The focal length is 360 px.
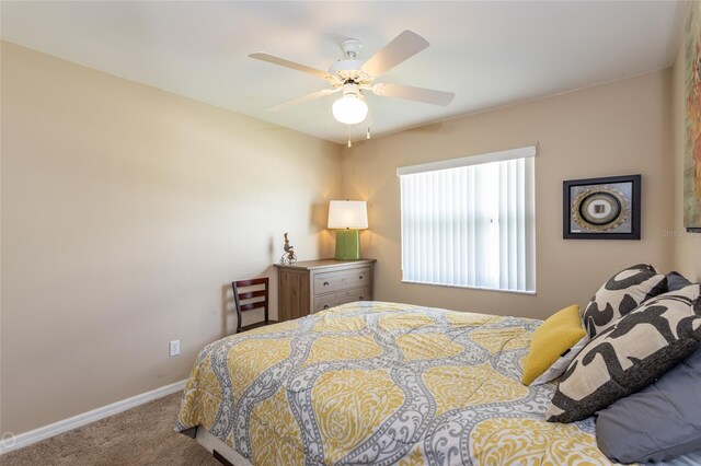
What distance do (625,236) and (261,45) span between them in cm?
294

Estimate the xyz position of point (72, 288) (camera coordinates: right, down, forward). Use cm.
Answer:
(-188, 37, 241)

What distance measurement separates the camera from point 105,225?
256cm

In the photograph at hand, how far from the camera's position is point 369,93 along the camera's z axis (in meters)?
2.91

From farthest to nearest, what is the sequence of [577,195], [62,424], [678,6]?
1. [577,195]
2. [62,424]
3. [678,6]

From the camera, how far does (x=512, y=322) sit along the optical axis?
88.0 inches

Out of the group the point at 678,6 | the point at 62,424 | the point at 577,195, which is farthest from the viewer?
the point at 577,195

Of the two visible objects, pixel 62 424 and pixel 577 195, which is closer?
pixel 62 424

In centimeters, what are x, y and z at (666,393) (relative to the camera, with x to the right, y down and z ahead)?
(86, 43, 96)

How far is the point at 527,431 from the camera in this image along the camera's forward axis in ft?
3.46

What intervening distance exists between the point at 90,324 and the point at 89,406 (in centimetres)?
57

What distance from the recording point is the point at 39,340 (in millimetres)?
2268

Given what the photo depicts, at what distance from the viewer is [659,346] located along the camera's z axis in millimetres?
1003

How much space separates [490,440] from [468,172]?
9.43 feet

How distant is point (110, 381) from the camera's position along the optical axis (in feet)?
8.45

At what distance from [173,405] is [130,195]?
1.63 meters

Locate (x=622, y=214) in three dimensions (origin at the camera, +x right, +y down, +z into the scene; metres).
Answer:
(2.08, -0.14, 2.71)

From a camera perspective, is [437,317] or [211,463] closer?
[211,463]

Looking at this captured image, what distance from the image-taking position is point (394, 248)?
13.4 feet

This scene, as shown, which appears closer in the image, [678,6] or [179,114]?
[678,6]

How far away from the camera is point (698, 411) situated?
0.89 meters

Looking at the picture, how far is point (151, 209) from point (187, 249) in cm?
44

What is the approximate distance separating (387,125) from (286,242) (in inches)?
64.6
